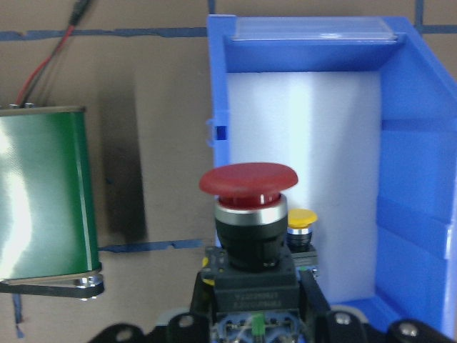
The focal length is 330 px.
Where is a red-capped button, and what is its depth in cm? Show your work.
Pixel: (243, 185)
Opposite edges: (201, 188), (296, 182)
Size in the image = √((296 − 201)² + (188 − 182)²) = 95 px
Physical size ≈ 4.1 cm
Distance from the camera = focal length × physical size / size in the image = 330 × 4.1 / 95 = 14.2 cm
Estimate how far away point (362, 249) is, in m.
0.380
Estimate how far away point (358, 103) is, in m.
0.358
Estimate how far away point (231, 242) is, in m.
0.138
